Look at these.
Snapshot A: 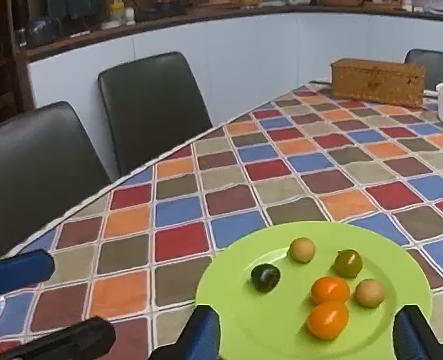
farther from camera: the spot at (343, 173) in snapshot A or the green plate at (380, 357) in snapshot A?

The spot at (343, 173) in snapshot A, I'd say.

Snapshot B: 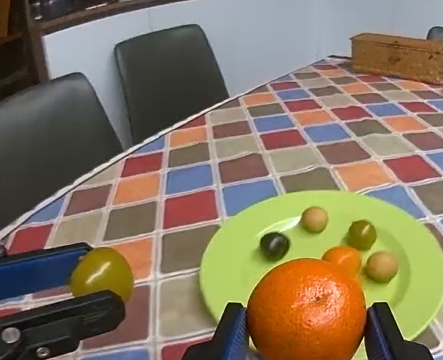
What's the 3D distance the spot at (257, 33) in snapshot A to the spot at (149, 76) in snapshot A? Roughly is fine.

Estimated: 29 inches.

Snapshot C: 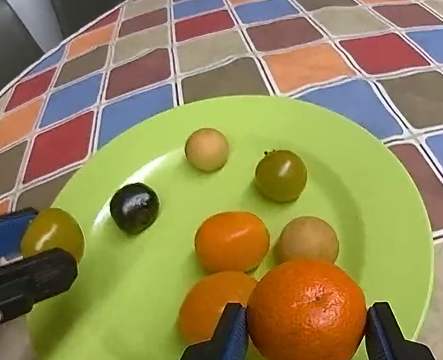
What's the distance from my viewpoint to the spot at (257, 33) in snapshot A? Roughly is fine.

Looks like 67 inches.

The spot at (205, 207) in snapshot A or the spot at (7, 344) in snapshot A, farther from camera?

The spot at (205, 207) in snapshot A is the more distant one.

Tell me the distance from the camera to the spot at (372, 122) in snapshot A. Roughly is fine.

The depth is 30 inches.

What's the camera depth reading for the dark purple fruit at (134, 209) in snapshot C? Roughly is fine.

About 8 inches from the camera.

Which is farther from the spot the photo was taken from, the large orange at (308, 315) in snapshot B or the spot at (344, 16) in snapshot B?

The spot at (344, 16) in snapshot B is the farther one.

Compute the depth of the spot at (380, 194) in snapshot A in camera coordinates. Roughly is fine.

It's roughly 19 inches from the lens.

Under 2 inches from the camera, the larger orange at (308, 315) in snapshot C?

nope

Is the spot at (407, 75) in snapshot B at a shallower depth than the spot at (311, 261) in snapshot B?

nope

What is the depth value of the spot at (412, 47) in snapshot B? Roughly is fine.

Its depth is about 32 inches.

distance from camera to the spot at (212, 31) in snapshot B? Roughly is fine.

I'd say 54 inches.

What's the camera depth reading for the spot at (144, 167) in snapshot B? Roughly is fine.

The depth is 22 inches.

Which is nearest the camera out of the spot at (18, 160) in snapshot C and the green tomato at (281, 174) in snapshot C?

The green tomato at (281, 174) in snapshot C sits closer.

